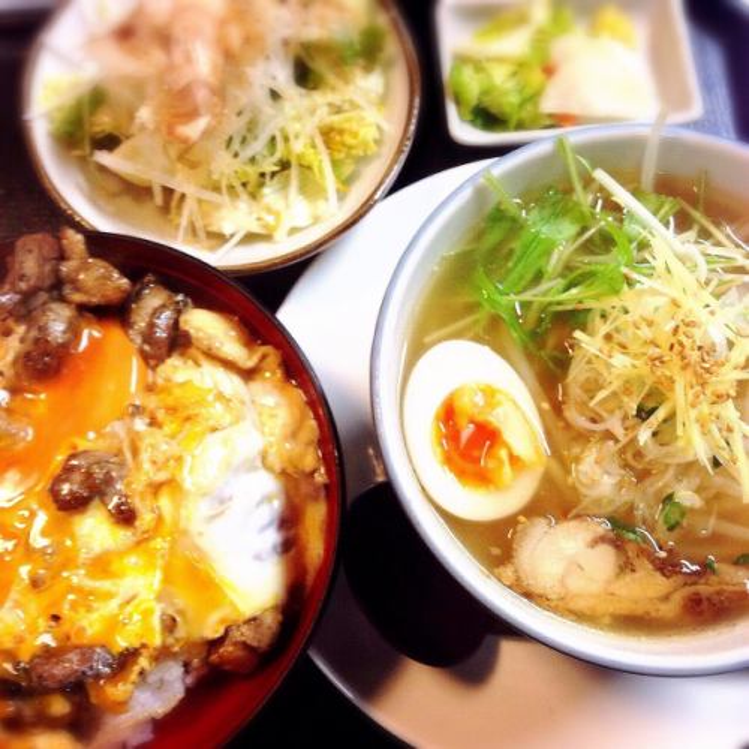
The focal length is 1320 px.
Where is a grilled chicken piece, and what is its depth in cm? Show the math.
Position in the image: (69, 667)
Edges: (24, 676), (120, 659)
Size in pixels = sqrt((120 - 24)**2 + (676 - 659)**2) = 97 px
Real size ~ 2.6 cm
Depth = focal length * real size / size in pixels = 1320 * 2.6 / 97 = 35.4 cm
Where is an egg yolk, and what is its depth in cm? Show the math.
Position in the image: (484, 438)
Edges: (444, 400), (522, 471)
Size in pixels = sqrt((522 - 444)**2 + (471 - 400)**2) = 105 px
Real size ~ 3.0 cm
Depth = focal length * real size / size in pixels = 1320 * 3.0 / 105 = 37.7 cm
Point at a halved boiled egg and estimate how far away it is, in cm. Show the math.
Position in the image: (472, 432)
Edges: (442, 342), (501, 517)
Size in pixels = sqrt((501 - 442)**2 + (517 - 342)**2) = 185 px
Real size ~ 5.3 cm
Depth = focal length * real size / size in pixels = 1320 * 5.3 / 185 = 37.8 cm
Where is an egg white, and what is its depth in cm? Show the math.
Position in the image: (421, 421)
Edges: (447, 340), (483, 520)
Size in pixels = sqrt((483 - 447)**2 + (520 - 340)**2) = 184 px
Real size ~ 5.3 cm
Depth = focal length * real size / size in pixels = 1320 * 5.3 / 184 = 38.0 cm
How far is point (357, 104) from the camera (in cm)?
45.9
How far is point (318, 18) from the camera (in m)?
0.457
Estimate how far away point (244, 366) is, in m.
0.383
